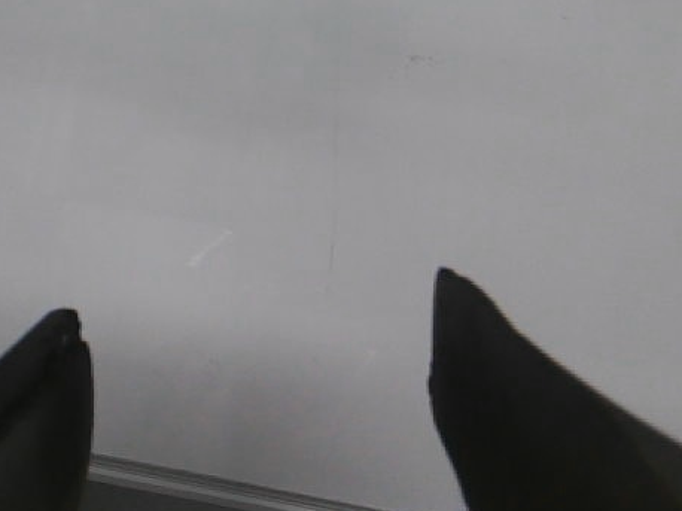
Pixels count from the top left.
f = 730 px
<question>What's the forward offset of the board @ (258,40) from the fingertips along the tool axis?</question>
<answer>About 19 cm</answer>
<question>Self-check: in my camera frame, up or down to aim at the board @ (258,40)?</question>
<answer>Up</answer>
